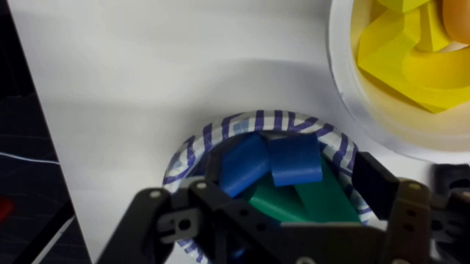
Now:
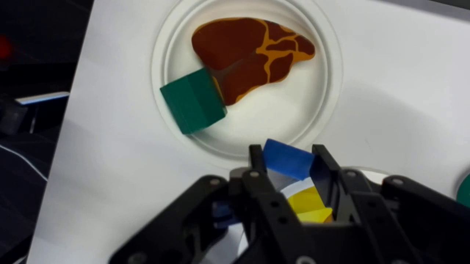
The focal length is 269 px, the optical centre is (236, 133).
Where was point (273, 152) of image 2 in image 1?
moved
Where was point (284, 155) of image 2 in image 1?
moved
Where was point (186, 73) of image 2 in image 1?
out of view
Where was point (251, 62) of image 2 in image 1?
out of view
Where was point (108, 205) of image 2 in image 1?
[130, 110]
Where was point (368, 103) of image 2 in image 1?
out of view
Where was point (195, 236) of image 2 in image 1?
on the gripper
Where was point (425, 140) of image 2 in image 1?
out of view
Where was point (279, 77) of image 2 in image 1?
out of view
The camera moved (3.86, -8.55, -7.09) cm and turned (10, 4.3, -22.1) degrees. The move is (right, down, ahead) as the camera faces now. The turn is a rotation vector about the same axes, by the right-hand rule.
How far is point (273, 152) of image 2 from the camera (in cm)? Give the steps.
Match in image 1: it moved, so can't triangulate
Depth by eye ≈ 16.5 cm
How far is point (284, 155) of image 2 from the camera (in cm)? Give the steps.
Match in image 1: it moved, so can't triangulate
Depth by eye ≈ 16.4 cm
